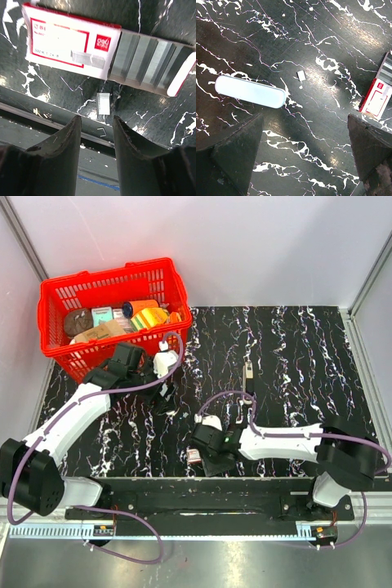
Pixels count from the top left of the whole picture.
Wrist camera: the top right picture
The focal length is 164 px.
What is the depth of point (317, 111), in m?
0.29
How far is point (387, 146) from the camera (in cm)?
7.9
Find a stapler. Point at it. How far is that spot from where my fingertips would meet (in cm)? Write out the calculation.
Where the fingertips would meet: at (304, 118), depth ≈ 14.9 cm
Stapler: at (250, 91), depth ≈ 23.5 cm
Ahead = object depth - fingertip depth = 23.5 - 14.9 = 8.6 cm
Right of the fingertips ≈ -7.8 cm
Down from the fingertips ≈ -2.7 cm
Straight-line distance = √(ahead² + right² + down²) = √(8.6² + (-7.8)² + (-2.7)²) = 11.9 cm
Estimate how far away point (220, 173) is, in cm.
7.7
